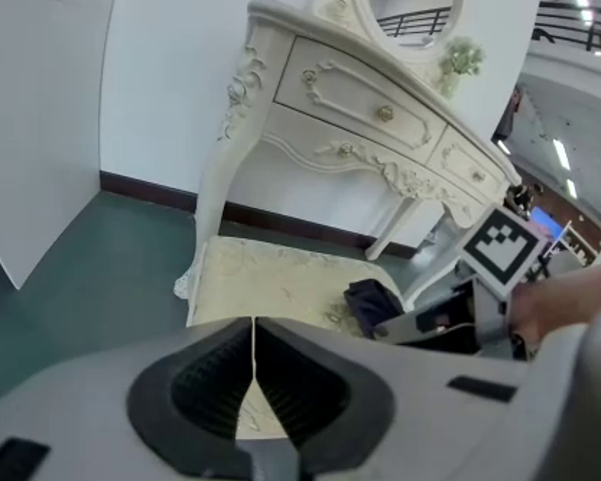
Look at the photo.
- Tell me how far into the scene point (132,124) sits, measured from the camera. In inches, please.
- 23.5 in
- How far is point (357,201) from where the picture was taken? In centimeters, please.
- 112.2 cm
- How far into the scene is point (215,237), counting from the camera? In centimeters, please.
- 31.2 cm
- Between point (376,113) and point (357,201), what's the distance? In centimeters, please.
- 75.8 cm
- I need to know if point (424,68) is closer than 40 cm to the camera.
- No
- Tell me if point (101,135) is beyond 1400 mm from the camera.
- No
